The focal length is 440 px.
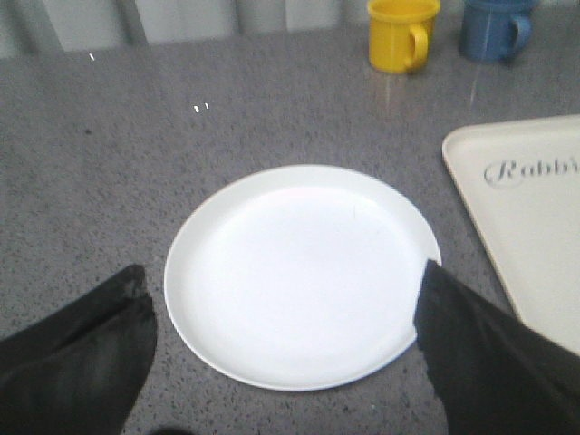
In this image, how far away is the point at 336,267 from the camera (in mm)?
318

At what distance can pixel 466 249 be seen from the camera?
1.043ft

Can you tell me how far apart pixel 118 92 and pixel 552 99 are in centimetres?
46.4

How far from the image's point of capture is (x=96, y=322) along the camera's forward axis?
0.08 meters

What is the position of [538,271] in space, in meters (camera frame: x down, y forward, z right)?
(0.049, 0.296, 0.164)

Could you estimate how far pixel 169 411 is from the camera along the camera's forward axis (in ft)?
0.85

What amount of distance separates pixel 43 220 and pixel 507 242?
14.44 inches

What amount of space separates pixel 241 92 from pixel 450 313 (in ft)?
1.43

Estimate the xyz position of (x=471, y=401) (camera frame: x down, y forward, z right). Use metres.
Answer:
(0.039, 0.085, 0.034)

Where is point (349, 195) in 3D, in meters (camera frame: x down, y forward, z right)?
(-0.002, 0.357, 0.047)

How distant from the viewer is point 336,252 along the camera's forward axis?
328 mm

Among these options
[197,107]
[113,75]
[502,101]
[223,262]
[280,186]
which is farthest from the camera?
[113,75]

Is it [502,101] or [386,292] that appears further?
[502,101]

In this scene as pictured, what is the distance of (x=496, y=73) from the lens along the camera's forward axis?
0.48 metres

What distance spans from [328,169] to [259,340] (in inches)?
5.93

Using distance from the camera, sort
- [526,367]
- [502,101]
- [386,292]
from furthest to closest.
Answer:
[502,101]
[386,292]
[526,367]

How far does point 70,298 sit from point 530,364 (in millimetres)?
319

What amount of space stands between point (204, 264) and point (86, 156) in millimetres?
197

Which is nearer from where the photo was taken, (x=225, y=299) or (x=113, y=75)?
(x=225, y=299)

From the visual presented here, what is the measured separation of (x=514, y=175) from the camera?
361 mm

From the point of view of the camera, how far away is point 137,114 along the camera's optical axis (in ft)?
1.59

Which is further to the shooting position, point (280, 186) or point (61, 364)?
point (280, 186)

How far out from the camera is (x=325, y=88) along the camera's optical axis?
49.0cm
